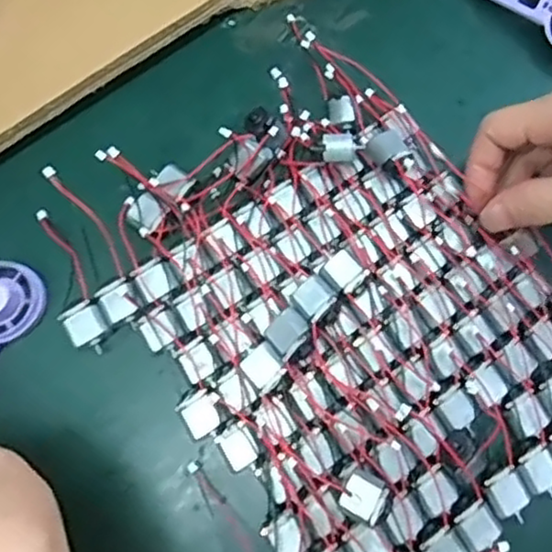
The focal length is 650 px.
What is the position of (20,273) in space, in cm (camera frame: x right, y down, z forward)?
(-12.9, -0.5, 37.8)

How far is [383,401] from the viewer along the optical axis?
1.122 feet

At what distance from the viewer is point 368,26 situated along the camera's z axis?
1.307 ft

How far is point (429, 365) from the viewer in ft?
1.129

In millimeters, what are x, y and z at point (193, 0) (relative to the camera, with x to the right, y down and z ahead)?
(-49, -162, 376)

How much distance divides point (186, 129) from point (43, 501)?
0.203 metres

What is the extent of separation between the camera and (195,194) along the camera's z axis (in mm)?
372

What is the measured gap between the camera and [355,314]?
351mm

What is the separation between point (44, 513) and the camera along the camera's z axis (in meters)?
0.298

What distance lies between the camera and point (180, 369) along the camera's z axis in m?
0.359

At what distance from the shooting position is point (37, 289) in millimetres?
382

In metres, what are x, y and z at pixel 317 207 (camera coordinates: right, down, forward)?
(0.024, -0.039, 0.361)

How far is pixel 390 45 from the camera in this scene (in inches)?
15.66

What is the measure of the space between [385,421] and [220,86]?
0.216m
